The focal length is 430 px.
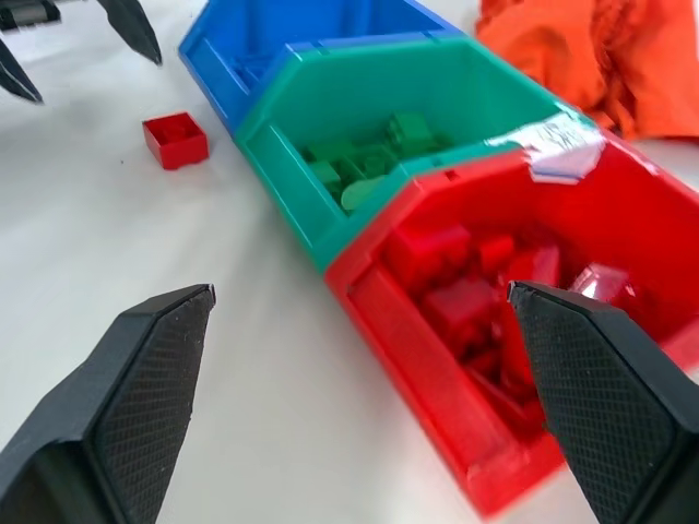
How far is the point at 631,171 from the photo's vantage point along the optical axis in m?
0.237

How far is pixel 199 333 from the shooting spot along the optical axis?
92mm

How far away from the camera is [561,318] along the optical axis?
0.081 metres

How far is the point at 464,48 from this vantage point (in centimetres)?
30.1

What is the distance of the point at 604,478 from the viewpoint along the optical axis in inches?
2.72

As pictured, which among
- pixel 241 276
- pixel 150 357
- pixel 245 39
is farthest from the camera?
pixel 245 39

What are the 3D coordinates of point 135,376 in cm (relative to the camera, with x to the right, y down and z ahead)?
(-3.1, 1.7, 6.4)

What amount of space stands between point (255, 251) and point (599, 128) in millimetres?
215

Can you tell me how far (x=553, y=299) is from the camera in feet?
0.282

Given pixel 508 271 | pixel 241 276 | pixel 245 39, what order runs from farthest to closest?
pixel 245 39
pixel 241 276
pixel 508 271

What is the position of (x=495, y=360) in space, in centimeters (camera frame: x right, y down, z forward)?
(6.5, 4.4, 18.8)

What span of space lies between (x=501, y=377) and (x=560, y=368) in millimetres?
107

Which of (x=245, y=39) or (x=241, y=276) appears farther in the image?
(x=245, y=39)

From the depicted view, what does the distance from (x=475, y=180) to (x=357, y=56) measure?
118mm

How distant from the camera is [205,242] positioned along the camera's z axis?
10.44 inches

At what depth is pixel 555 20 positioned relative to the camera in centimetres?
36.4

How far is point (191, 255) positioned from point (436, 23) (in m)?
0.237

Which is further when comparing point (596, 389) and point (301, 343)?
point (301, 343)

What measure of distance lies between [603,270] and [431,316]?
95 millimetres

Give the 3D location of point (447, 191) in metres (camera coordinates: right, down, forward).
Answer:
(0.047, -0.031, 0.198)

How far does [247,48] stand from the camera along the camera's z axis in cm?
34.6

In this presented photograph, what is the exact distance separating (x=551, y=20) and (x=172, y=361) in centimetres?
41.8

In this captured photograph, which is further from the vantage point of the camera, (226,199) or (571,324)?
(226,199)
